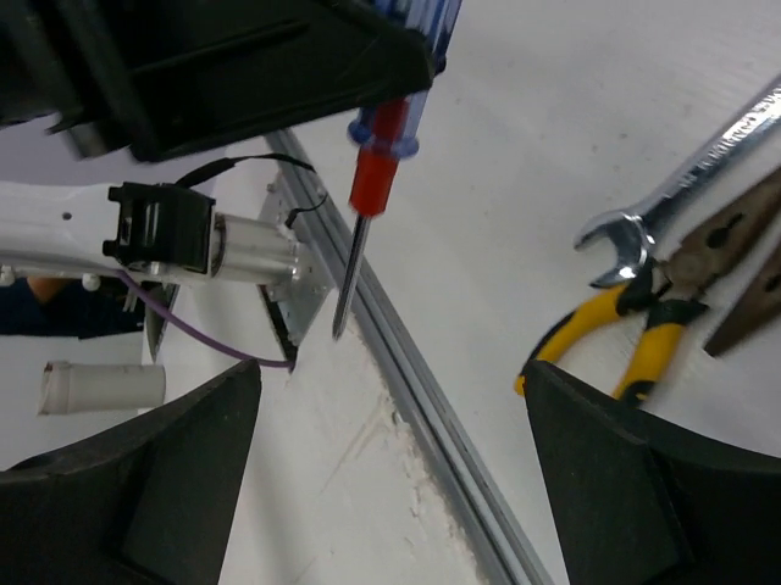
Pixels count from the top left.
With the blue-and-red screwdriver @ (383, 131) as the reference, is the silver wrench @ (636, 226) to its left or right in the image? right
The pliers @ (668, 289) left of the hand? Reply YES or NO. NO
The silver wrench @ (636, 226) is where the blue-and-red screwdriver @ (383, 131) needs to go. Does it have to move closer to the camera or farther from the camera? farther
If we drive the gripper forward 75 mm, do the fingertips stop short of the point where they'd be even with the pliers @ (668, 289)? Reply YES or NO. NO
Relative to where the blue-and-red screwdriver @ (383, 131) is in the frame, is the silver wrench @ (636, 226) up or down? down
